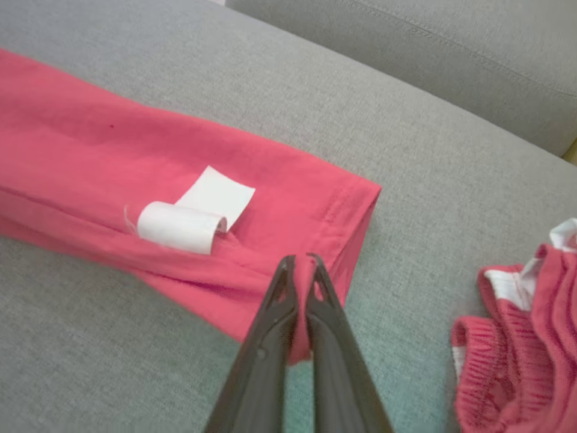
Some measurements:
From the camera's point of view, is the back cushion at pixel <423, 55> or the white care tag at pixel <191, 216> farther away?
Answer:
back cushion
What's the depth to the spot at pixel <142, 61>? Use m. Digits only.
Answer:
0.224
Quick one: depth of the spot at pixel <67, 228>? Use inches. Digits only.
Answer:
4.8
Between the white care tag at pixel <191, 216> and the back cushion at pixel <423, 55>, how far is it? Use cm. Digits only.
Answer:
40.7
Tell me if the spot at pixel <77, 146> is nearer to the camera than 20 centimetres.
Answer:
Yes.
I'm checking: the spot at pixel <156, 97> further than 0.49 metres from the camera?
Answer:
No.
